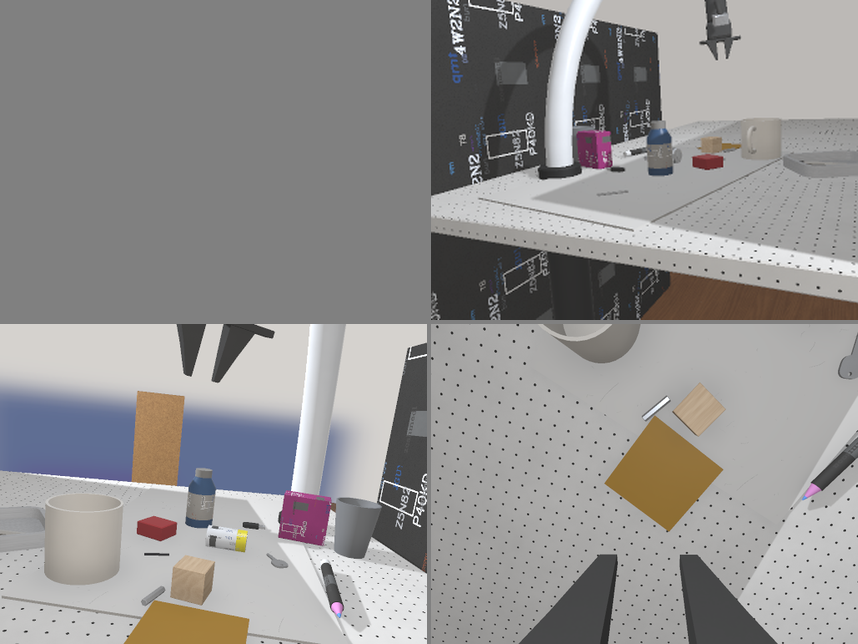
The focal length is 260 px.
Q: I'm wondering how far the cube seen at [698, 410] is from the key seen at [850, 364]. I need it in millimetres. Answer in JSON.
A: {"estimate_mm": 165}
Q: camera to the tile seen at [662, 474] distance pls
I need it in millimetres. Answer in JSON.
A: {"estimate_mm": 307}
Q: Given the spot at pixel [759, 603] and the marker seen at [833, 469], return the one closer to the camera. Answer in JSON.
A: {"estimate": "marker seen at [833, 469]"}
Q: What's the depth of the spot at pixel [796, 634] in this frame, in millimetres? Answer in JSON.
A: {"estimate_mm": 352}
